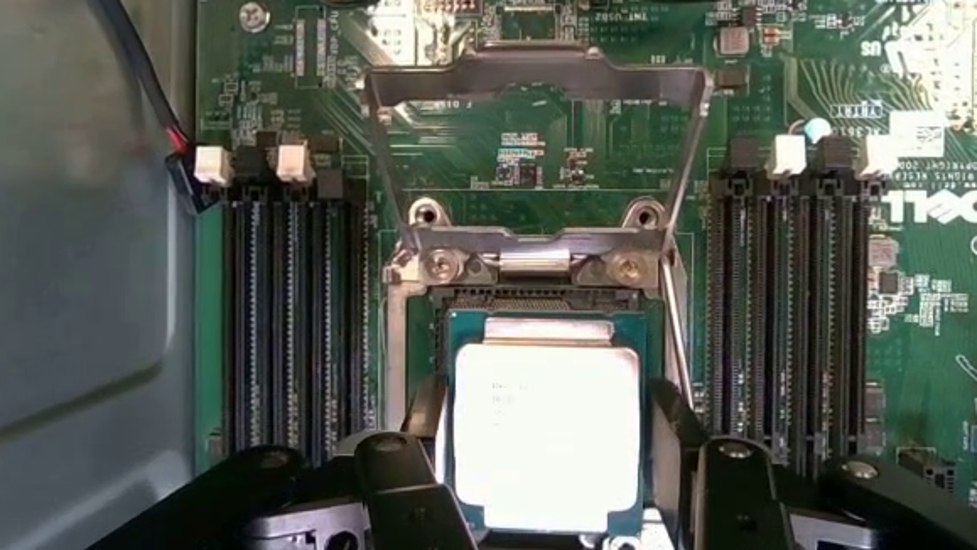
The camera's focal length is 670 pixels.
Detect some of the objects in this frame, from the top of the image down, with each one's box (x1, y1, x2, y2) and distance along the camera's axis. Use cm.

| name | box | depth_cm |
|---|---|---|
| metal CPU socket bracket | [364, 42, 714, 425] | 16.4 |
| black memory slot | [805, 179, 842, 477] | 16.3 |
| black memory slot | [705, 179, 731, 434] | 16.5 |
| black memory slot | [771, 182, 798, 464] | 16.2 |
| black memory slot | [744, 184, 776, 442] | 16.4 |
| black memory slot | [786, 191, 813, 476] | 16.3 |
| black memory slot | [224, 199, 272, 452] | 17.2 |
| black memory slot | [305, 202, 334, 466] | 17.3 |
| black memory slot | [324, 202, 353, 447] | 17.2 |
| black memory slot | [344, 204, 370, 432] | 17.3 |

